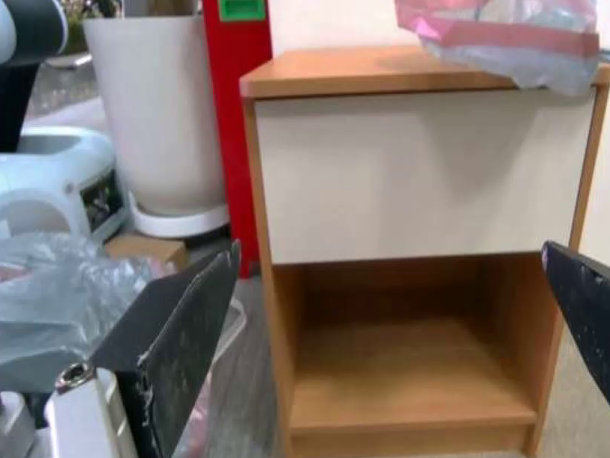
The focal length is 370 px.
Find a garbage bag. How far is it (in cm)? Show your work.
Location: (505, 30)
Edges: (415, 34), (598, 34)
Size in pixels = 598 − 415 = 183 px
Physical size ≈ 15.2 cm
Distance from the camera = focal length × physical size ÷ size in pixels = 370 × 15.2 ÷ 183 = 30.7 cm
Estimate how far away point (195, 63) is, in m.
0.91
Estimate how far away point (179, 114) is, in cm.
92.8
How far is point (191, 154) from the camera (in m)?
0.97
